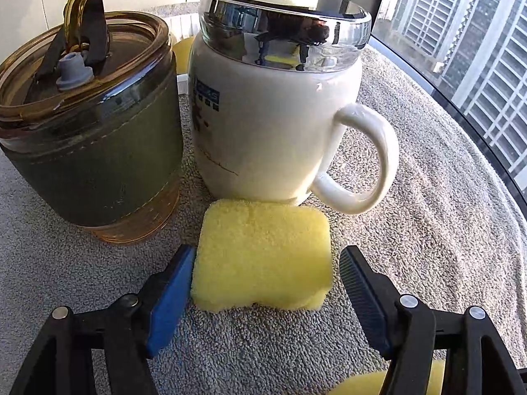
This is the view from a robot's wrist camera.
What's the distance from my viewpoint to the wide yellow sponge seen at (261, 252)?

It's 10.2 centimetres away.

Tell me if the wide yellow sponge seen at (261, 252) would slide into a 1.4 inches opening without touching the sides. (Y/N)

N

